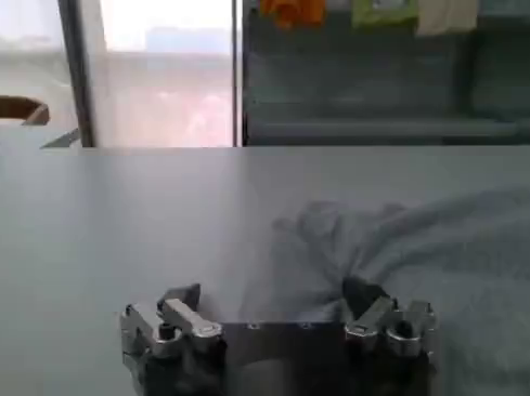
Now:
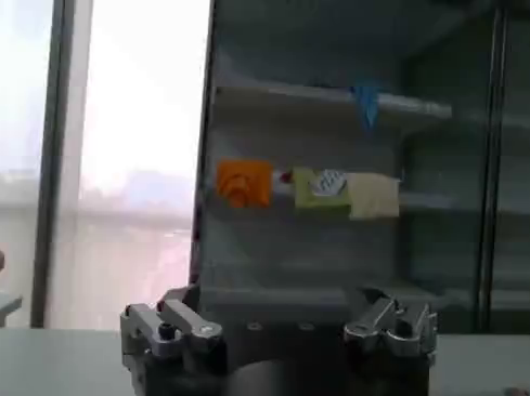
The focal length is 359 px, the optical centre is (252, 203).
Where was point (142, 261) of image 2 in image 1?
[182, 106]
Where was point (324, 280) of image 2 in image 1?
[377, 114]
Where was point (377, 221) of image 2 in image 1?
[441, 45]
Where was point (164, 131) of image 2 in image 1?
out of view
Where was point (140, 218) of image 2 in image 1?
[174, 58]
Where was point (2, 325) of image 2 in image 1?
[68, 146]
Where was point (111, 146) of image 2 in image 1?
out of view
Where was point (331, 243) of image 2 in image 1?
[384, 75]
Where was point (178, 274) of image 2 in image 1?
[220, 117]
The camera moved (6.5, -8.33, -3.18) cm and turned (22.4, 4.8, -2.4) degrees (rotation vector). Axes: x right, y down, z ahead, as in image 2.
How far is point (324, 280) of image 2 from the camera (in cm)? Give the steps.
Match in image 1: (377, 114)
Lens distortion: small
With the camera's turn undone = (377, 114) rotated by (-22.4, -4.8, 2.4) degrees = (343, 261)
Shift in x = 343 - 324 = 19 px
Pixels from centre = 343 - 252 = 91 px
Depth = (focal length * move right - pixels from centre * move ahead) / shift = (359 * 6.5 - 91 * (-3.18)) / 19 = (2333.5 - (-289.38)) / 19 = 2622.88 / 19 = 138.0 cm
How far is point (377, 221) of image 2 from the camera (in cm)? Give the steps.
Match in image 1: (441, 45)
Lens distortion: small
With the camera's turn undone = (441, 45) rotated by (-22.4, -4.8, 2.4) degrees = (394, 204)
Shift in x = 394 - 377 = 17 px
Pixels from centre = 394 - 252 = 142 px
Depth = (focal length * move right - pixels from centre * move ahead) / shift = (359 * 6.5 - 142 * (-3.18)) / 17 = (2333.5 - (-451.56)) / 17 = 2785.06 / 17 = 163.8 cm
